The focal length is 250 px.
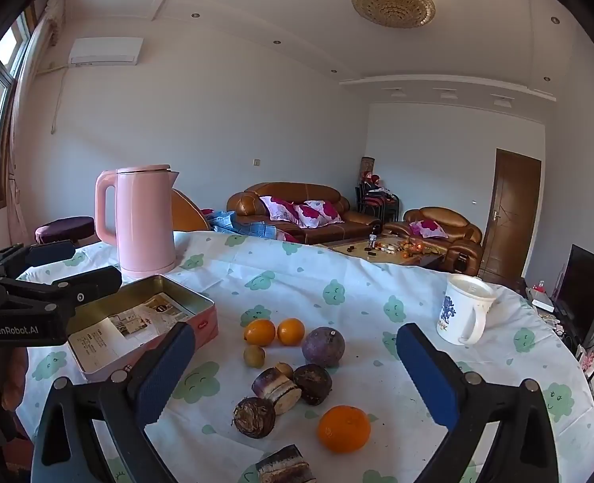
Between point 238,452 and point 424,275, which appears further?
point 424,275

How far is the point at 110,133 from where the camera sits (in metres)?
1.703

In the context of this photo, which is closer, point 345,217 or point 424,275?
point 424,275

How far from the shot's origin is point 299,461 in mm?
119

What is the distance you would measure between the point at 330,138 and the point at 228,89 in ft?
6.473

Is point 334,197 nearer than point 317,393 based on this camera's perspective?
No

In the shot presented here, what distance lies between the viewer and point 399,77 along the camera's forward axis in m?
2.970

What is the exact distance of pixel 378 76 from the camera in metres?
3.189

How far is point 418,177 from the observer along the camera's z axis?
389.9 cm

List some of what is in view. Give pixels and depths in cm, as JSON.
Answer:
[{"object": "large orange", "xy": [344, 428], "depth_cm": 15.4}, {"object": "cloud-print tablecloth", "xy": [332, 267], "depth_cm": 49.4}, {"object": "small greenish fruit", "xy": [253, 356], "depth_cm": 25.2}, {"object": "purple passion fruit", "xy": [323, 346], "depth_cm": 25.7}, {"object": "mug", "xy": [465, 310], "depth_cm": 29.8}]

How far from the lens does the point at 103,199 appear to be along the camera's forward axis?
1.330ft

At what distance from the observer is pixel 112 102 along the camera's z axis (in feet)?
5.257

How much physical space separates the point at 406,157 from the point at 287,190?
8.163 ft

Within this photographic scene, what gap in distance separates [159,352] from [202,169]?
2815 mm

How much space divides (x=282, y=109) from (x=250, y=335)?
340.8 cm

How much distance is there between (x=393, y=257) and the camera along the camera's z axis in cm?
183.0

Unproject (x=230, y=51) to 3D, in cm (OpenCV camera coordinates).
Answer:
(-81.7, -237.6, 227.2)

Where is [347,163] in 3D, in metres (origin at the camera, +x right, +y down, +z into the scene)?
(0.933, -1.447, 4.291)
